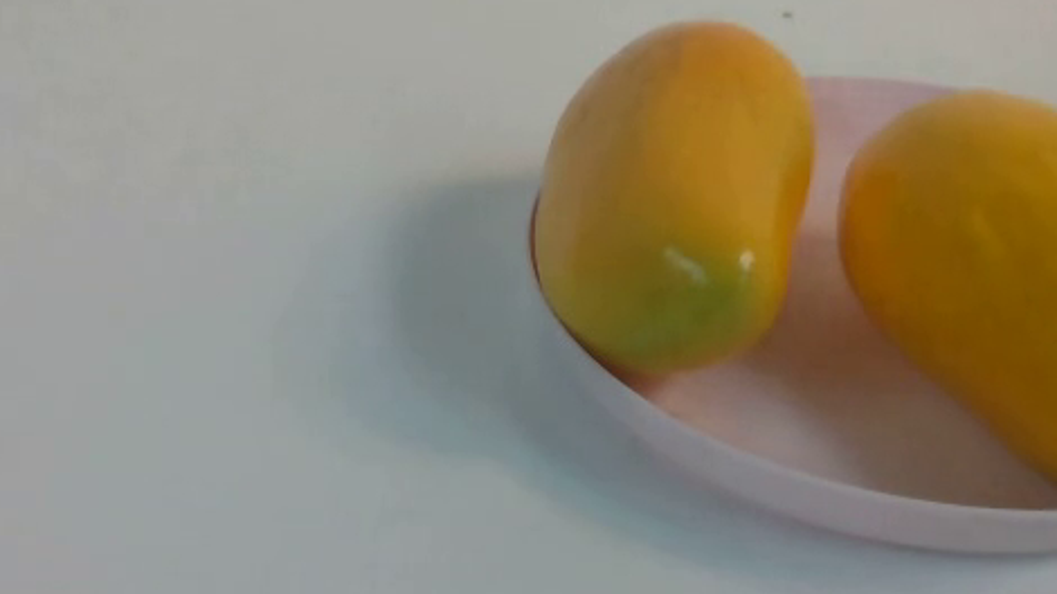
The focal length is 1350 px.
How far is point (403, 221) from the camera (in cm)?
39.2
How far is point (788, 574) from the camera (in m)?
0.287
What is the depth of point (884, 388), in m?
0.327
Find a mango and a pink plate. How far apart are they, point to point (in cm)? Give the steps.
Mango: at (682, 149), depth ≈ 29.2 cm
Pink plate: at (817, 426), depth ≈ 31.8 cm
Offset in the image plane ≈ 7.0 cm
Depth offset = 31.8 − 29.2 = 2.6 cm
Total distance = √(offset in the image plane² + depth offset²) = √(7.0² + 2.6²) = 7.5 cm
